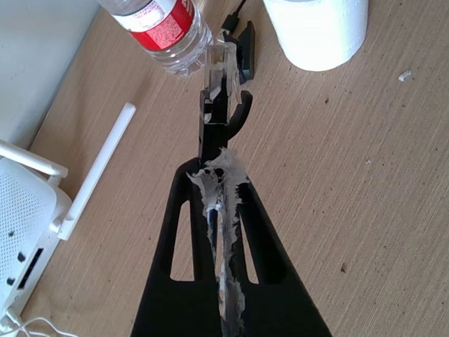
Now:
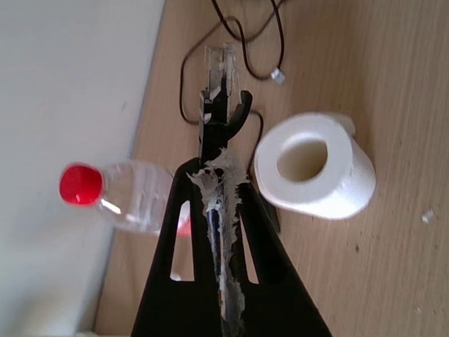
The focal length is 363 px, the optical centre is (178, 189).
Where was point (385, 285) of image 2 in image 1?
[344, 137]
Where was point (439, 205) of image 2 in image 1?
[418, 67]
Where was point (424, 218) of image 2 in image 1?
[401, 78]
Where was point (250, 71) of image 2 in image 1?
out of view
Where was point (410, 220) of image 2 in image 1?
[387, 79]
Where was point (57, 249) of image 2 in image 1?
[2, 50]
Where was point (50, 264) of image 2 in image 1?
out of view
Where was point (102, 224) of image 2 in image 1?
[60, 48]
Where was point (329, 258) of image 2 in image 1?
[296, 107]
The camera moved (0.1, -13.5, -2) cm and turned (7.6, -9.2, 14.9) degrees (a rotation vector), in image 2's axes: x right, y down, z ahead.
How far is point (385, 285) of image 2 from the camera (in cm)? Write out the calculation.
Same point in image 1: (344, 137)
Lens distortion: small
Corrected for the turn = (344, 137) rotated by (-7.6, 9.2, -14.9) degrees = (401, 131)
Parallax in y = 131 − 285 = -154 px
Pixels from centre = 131 − 189 = -58 px
Depth = (focal length × move down − pixels from centre × move ahead) / parallax = (363 × (-13.5) − (-58) × (-2)) / (-154) = (-4900.5 − 116) / (-154) = -5016.5 / (-154) = 32.6 cm
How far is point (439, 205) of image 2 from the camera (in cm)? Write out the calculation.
Same point in image 1: (418, 67)
Lens distortion: small
Corrected for the turn = (418, 67) rotated by (-7.6, 9.2, -14.9) degrees = (458, 39)
Parallax in y = 39 − 205 = -166 px
Pixels from centre = 39 − 189 = -150 px
Depth = (focal length × move down − pixels from centre × move ahead) / parallax = (363 × (-13.5) − (-150) × (-2)) / (-166) = (-4900.5 − 300) / (-166) = -5200.5 / (-166) = 31.3 cm
